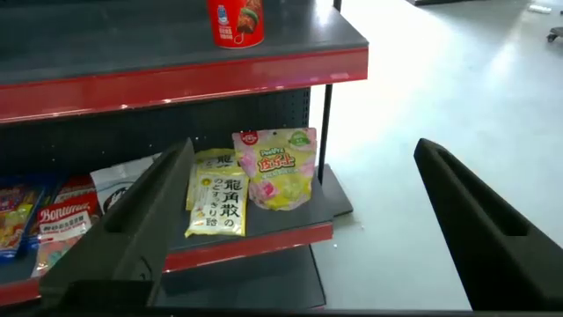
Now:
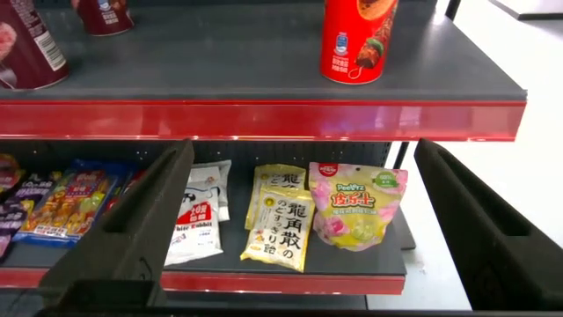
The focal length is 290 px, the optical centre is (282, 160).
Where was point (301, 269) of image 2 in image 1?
[242, 234]
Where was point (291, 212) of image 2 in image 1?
[228, 187]
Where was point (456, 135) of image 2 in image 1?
[324, 78]
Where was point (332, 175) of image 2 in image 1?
[255, 143]
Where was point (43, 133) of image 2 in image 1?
out of view
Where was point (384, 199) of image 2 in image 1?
[302, 156]
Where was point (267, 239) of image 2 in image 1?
[208, 213]
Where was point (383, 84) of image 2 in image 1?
[264, 46]
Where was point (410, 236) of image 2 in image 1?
[347, 200]
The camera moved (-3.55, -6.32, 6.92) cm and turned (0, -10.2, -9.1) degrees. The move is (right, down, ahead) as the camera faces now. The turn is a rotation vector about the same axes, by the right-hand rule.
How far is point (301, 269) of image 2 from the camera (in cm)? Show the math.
Same point in image 1: (242, 234)
Lens distortion: small
With the camera's turn undone = (242, 234) rotated by (0, 10.2, 9.1) degrees = (283, 230)
Disparity in y = 230 − 269 = -39 px
Pixels from centre = 230 − 160 = 70 px
Depth = (focal length × move down − pixels from centre × move ahead) / disparity = (290 × (-6.32) − 70 × 6.92) / (-39) = (-1832.8 − 484.4) / (-39) = -2317.2 / (-39) = 59.4 cm
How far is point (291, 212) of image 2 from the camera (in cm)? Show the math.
Same point in image 1: (228, 187)
Lens distortion: small
With the camera's turn undone = (228, 187) rotated by (0, 10.2, 9.1) degrees = (277, 182)
Disparity in y = 182 − 212 = -30 px
Pixels from centre = 182 − 160 = 22 px
Depth = (focal length × move down − pixels from centre × move ahead) / disparity = (290 × (-6.32) − 22 × 6.92) / (-30) = (-1832.8 − 152.24) / (-30) = -1985.04 / (-30) = 66.2 cm
